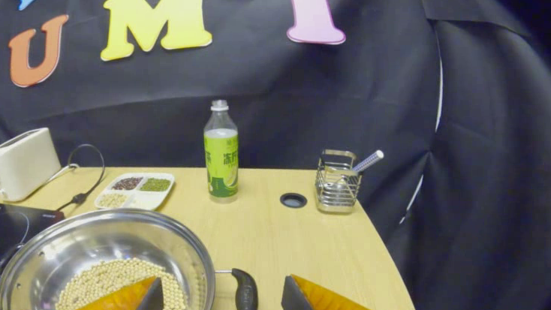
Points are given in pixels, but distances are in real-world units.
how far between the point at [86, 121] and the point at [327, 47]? about 790 millimetres
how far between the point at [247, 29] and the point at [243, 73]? about 151 millimetres
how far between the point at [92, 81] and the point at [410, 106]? about 999 millimetres
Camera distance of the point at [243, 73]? about 642 millimetres
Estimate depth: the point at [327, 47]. about 628 millimetres
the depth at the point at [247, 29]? about 600 millimetres
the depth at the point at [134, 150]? about 676 millimetres
